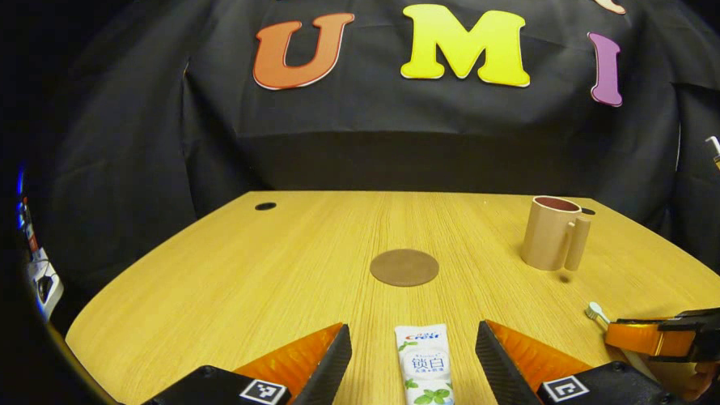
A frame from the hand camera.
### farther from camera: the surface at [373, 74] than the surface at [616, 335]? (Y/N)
Y

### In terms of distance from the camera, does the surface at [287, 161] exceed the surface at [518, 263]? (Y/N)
Y

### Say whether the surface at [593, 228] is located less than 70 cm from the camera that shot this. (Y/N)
Y

